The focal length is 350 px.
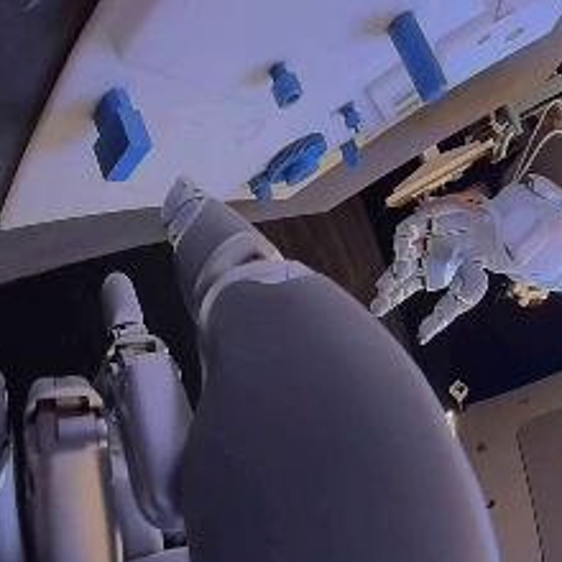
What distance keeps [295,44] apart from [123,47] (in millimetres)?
80

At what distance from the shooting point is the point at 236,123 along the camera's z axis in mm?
208

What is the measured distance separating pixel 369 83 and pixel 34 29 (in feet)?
0.743

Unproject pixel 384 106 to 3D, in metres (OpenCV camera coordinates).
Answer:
(0.097, -0.128, 0.300)

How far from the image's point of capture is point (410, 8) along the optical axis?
0.509 ft

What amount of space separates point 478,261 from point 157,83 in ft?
1.225

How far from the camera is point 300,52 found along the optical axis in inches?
6.11

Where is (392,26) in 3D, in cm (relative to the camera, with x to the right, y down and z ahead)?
(6.0, -10.5, 16.0)

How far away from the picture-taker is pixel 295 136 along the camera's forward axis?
282 mm

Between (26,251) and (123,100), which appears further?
(26,251)

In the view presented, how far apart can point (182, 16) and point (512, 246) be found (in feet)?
1.258

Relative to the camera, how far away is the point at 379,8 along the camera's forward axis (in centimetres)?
14.5

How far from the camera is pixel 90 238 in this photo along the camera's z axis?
0.246 m

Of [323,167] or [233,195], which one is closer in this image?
[233,195]

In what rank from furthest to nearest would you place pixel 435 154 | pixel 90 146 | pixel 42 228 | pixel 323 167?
pixel 435 154
pixel 323 167
pixel 42 228
pixel 90 146

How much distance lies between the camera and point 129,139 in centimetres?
11.6

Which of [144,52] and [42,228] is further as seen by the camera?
[42,228]

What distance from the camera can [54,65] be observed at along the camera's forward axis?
9.8 cm

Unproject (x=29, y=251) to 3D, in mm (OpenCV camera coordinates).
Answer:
(-173, -22, 197)

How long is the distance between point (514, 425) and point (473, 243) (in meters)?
2.584

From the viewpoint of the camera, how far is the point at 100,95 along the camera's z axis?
0.386 ft

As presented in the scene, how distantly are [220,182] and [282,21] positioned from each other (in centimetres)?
16.9

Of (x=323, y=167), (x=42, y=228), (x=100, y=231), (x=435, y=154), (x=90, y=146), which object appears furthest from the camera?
(x=435, y=154)
